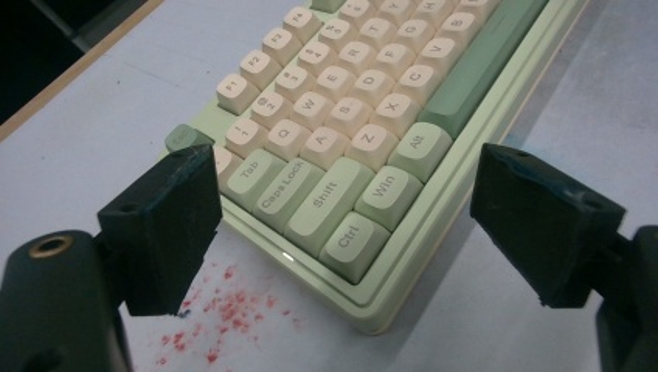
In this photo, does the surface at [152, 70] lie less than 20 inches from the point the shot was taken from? yes
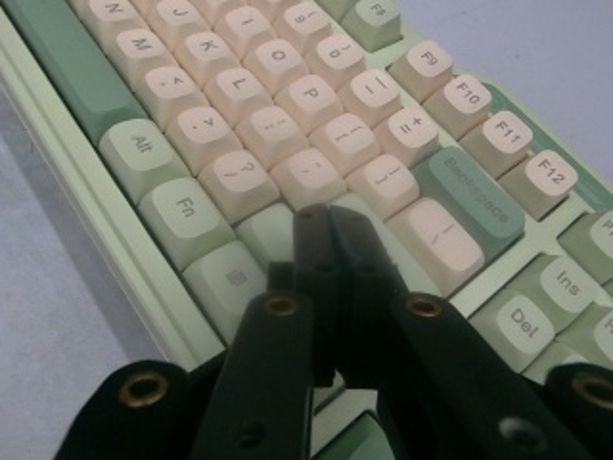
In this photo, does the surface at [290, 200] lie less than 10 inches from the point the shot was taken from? yes
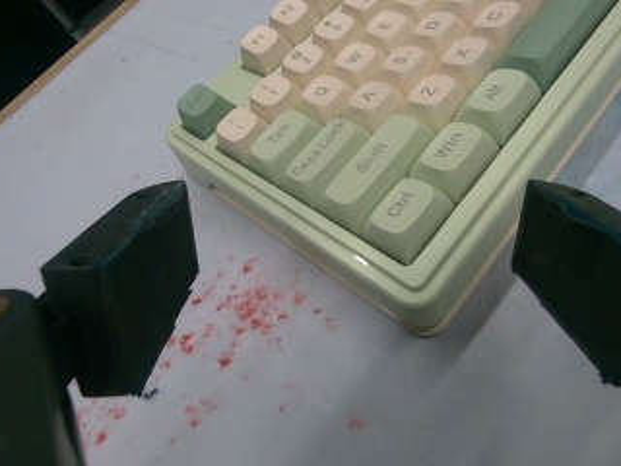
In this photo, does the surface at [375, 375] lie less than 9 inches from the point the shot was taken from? yes
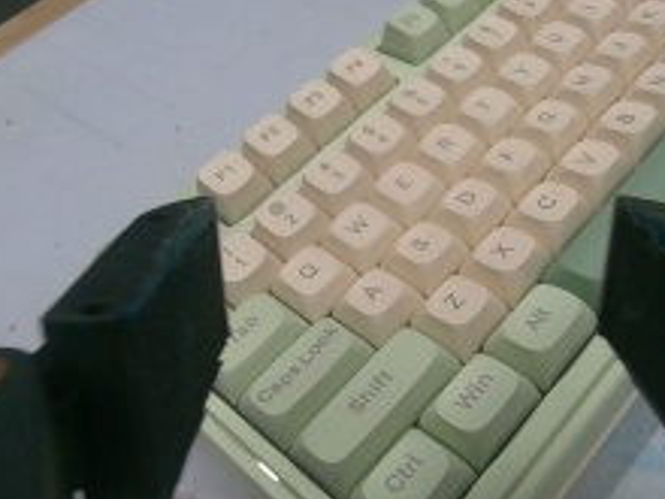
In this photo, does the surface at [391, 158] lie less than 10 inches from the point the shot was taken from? yes
